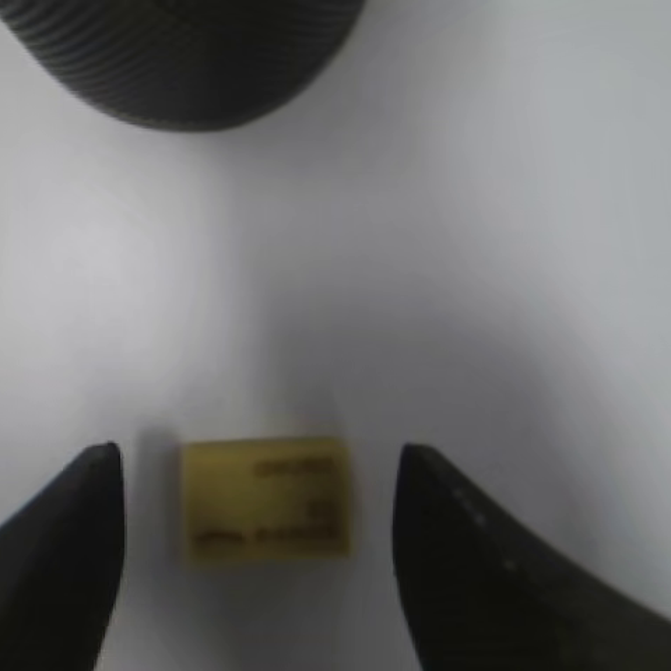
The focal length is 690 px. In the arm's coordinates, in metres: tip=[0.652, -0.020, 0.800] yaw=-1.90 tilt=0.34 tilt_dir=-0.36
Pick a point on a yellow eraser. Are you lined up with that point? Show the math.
Yellow eraser: pixel (262, 499)
Where the gripper would land: (254, 482)
Gap right in the picture ≈ 0.001 m
Gap up in the picture ≈ -0.004 m
Picture right, in the arm's axes = (cos(yaw), sin(yaw)) = (cos(-1.90), sin(-1.90)) = (-0.323, -0.946)
Picture up, in the arm's axes = (-sin(yaw), cos(yaw)) = (0.946, -0.323)
Move = gap right * picture right + gap up * picture up = 0.001 * (-0.323, -0.946) + (-0.004) * (0.946, -0.323) = (-0.004, 0.000) m
Target = tip + move = (0.652, -0.020) + (-0.004, 0.000) = (0.648, -0.020) m
Distance to move = sqrt((-0.004)^2 + 0.000^2) = 0.004 m
Lined up (within 0.02 m)? 0.004 < 0.02, so yes
